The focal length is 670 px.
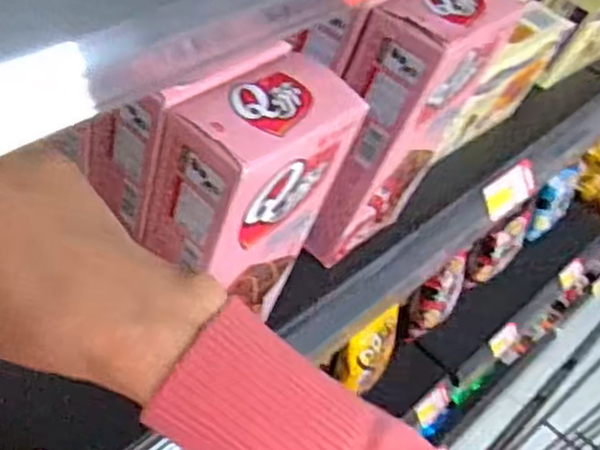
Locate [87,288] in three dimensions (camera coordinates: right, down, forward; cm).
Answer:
(-7.7, 2.3, 23.3)

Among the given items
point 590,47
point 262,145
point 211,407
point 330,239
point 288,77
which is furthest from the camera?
point 590,47

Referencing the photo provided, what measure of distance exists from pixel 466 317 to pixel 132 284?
1220 mm

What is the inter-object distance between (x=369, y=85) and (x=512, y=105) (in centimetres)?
35.6

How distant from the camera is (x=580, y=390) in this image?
3.248 ft

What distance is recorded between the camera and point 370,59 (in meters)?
0.505

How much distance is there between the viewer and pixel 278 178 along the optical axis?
37.9cm

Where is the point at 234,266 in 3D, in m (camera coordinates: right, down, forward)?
(-0.042, 0.026, 0.412)

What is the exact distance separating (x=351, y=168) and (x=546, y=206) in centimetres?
104.9

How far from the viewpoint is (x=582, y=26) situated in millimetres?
868

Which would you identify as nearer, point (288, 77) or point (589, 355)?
point (288, 77)

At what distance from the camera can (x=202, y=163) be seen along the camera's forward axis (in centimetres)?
36.0

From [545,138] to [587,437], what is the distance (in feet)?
1.360

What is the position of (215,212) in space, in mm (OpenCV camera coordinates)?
(-48, -7, 368)

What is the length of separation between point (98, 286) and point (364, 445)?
0.109 m

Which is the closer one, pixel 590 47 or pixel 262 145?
pixel 262 145

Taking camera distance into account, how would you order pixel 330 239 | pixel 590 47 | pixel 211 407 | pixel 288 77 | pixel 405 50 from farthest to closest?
1. pixel 590 47
2. pixel 330 239
3. pixel 405 50
4. pixel 288 77
5. pixel 211 407

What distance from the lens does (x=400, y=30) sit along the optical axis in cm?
48.6

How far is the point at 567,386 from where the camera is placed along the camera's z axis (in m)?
0.997

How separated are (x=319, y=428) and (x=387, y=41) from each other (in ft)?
1.064

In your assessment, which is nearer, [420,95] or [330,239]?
[420,95]

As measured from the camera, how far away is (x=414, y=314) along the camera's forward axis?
1.282 metres

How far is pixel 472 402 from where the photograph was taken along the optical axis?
1637 millimetres
